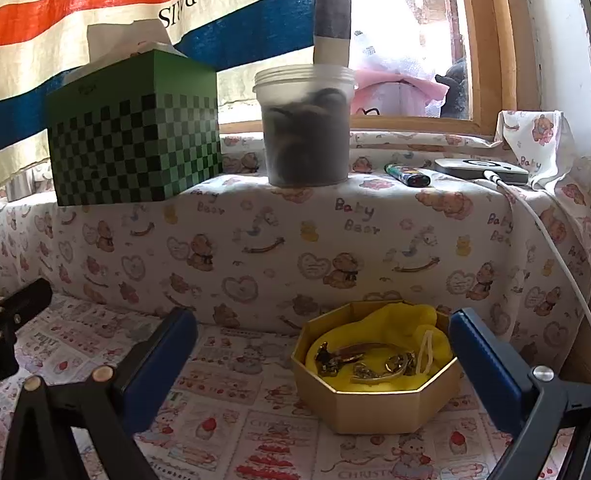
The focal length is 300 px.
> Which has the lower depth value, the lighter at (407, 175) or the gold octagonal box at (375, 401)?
The gold octagonal box.
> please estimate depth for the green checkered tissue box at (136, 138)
22.0 cm.
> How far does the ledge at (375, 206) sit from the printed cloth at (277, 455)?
19.4 cm.
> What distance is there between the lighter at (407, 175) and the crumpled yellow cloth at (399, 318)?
12.3 cm.
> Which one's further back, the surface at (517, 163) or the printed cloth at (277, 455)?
The surface at (517, 163).
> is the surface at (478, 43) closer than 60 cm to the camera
Yes.
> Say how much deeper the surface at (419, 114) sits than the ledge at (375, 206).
16.6 cm.
